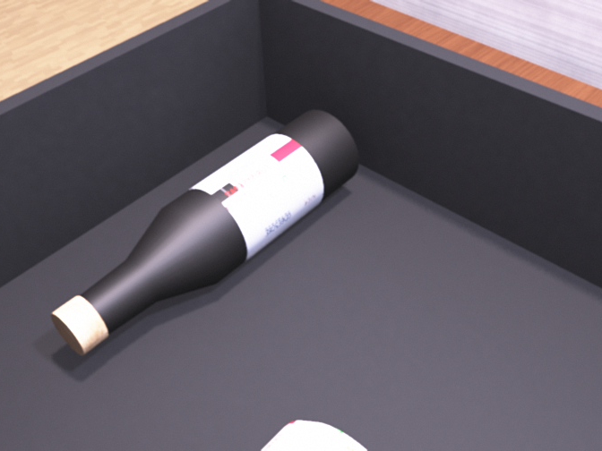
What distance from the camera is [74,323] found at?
1.277ft

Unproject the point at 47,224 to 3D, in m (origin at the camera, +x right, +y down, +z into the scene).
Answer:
(-0.172, -0.001, 0.473)

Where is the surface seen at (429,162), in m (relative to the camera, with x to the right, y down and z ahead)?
(0.092, -0.045, 0.499)

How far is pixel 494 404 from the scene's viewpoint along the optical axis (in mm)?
394

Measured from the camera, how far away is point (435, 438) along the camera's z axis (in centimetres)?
38.0

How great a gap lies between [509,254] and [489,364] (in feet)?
0.312

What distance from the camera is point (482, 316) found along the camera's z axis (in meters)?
0.440

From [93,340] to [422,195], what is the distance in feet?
0.852

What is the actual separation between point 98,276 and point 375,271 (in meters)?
0.188

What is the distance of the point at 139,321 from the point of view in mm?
444

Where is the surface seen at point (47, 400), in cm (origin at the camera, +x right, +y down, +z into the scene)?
(-14.7, 10.1, 40.3)

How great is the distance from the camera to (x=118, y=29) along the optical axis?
203.7 centimetres

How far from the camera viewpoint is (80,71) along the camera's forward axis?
1.449ft

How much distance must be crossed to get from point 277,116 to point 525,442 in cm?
33.3

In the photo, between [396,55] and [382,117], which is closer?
[396,55]

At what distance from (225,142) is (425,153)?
17.3 centimetres

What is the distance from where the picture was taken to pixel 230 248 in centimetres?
43.4

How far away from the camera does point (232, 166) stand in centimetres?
46.1

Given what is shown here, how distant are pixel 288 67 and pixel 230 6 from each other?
2.63 inches
